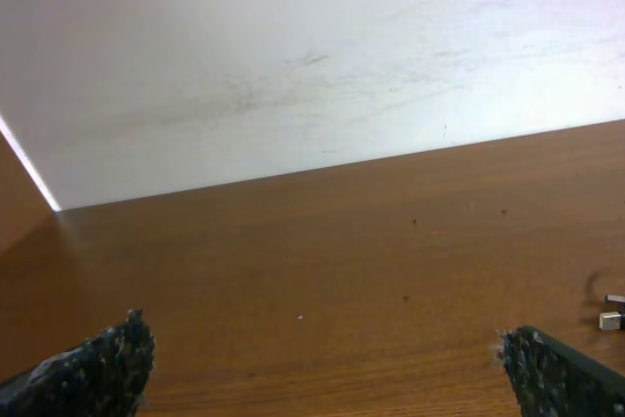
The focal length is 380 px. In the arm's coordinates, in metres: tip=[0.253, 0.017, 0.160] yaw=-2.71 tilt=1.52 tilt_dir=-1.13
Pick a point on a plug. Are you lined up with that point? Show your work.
Plug: at (618, 319)
Going straight down, the gripper lands: below the picture
Error right in the picture ≈ 0.180 m
Error up in the picture ≈ 0.135 m
Picture right, in the arm's axes = (cos(yaw), sin(yaw)) = (cos(-2.71), sin(-2.71)) = (-0.908, -0.418)
Picture up, in the arm's axes = (-sin(yaw), cos(yaw)) = (0.418, -0.908)
Move = error right · picture right + error up · picture up = 0.180 · (-0.908, -0.418) + 0.135 · (0.418, -0.908) = (-0.107, -0.198) m
New position = tip + move = (0.253, 0.017) + (-0.107, -0.198) = (0.146, -0.181) m
Distance to move = √((-0.107)² + (-0.198)²) = 0.225 m
Lined up (within 0.02 m)? 0.225 ≥ 0.02, so no
